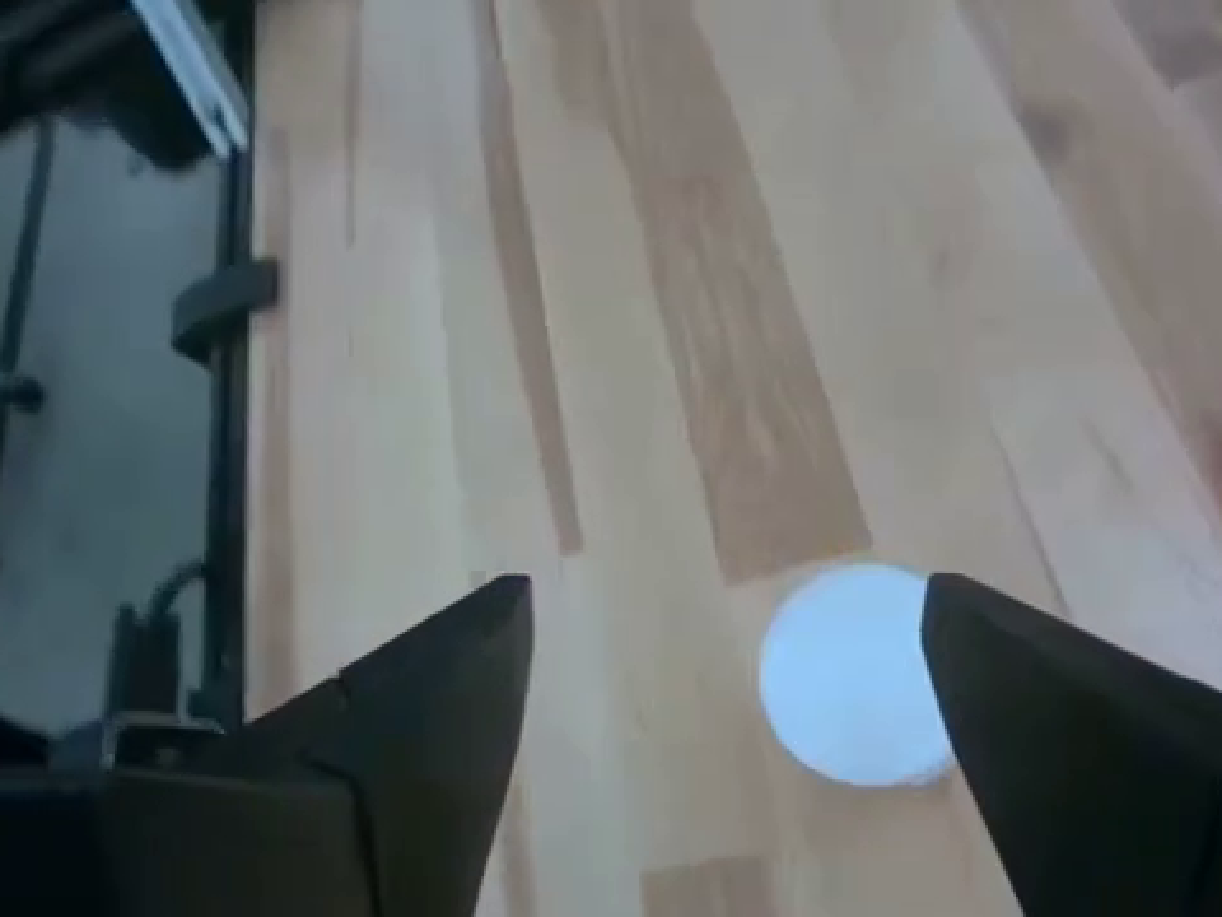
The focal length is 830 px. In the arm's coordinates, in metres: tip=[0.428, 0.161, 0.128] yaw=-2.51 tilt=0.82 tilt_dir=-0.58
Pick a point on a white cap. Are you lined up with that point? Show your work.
White cap: pixel (843, 678)
Spot straight below the gripper: (823, 678)
Error right in the image ≈ 0.004 m
Error up in the image ≈ -0.001 m
Image right, in the arm's axes = (cos(yaw), sin(yaw)) = (cos(-2.51), sin(-2.51)) = (-0.807, -0.590)
Image up, in the arm's axes = (-sin(yaw), cos(yaw)) = (0.590, -0.807)
Move = error right × image right + error up × image up = 0.004 × (-0.807, -0.590) + (-0.001) × (0.590, -0.807) = (-0.004, -0.002) m
Goal = tip + move = (0.428, 0.161) + (-0.004, -0.002) = (0.424, 0.159) m
Length of the move = √((-0.004)² + (-0.002)²) = 0.004 m
Lined up (within 0.02 m)? 0.004 < 0.02, so yes
